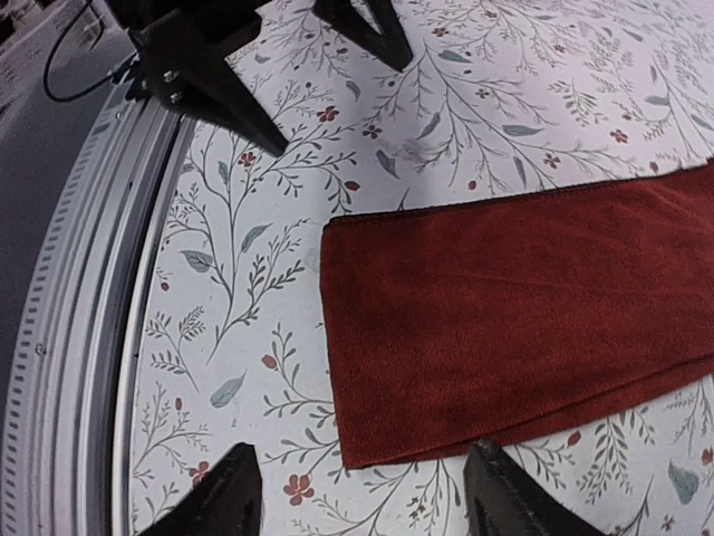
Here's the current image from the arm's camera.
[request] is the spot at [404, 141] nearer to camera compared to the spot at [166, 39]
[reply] No.
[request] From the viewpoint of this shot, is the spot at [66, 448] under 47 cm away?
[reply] Yes.
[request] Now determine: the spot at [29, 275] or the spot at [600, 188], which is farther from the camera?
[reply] spot at [29, 275]
